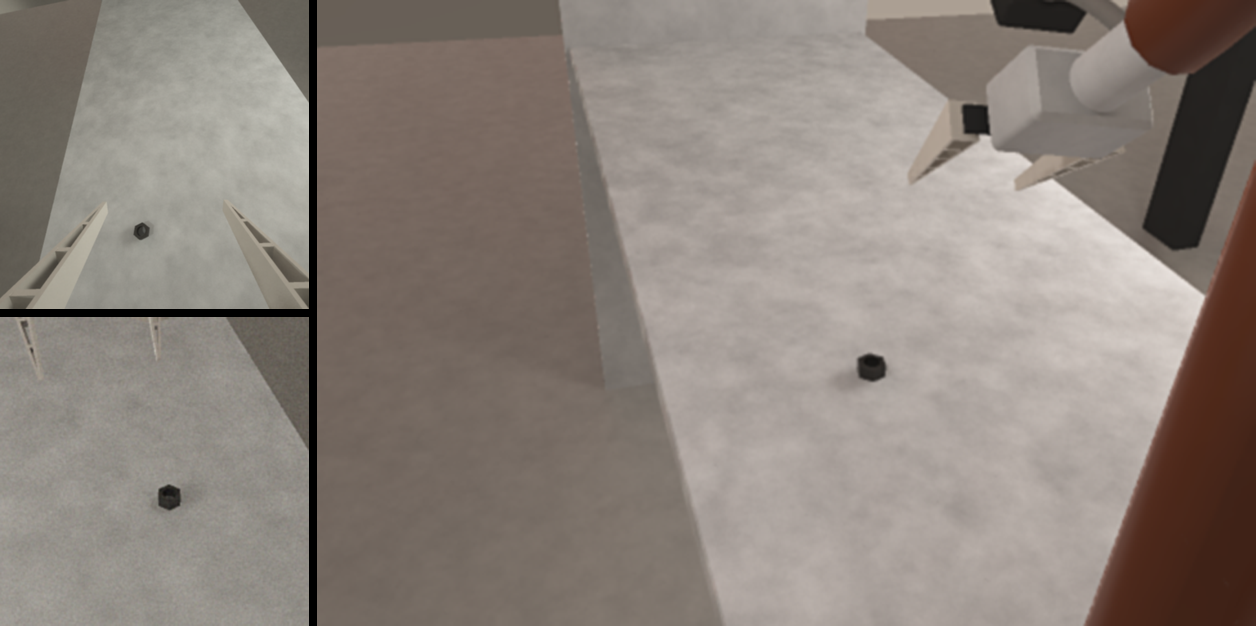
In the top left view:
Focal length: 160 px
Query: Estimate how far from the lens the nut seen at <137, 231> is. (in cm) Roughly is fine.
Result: 31cm
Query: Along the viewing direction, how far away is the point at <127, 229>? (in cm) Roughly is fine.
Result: 32cm
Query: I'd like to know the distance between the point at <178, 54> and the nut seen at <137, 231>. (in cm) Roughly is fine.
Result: 56cm
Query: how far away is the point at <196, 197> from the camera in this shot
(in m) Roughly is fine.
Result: 0.33m
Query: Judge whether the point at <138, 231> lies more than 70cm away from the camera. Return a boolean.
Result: False
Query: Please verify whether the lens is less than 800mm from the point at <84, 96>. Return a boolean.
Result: True
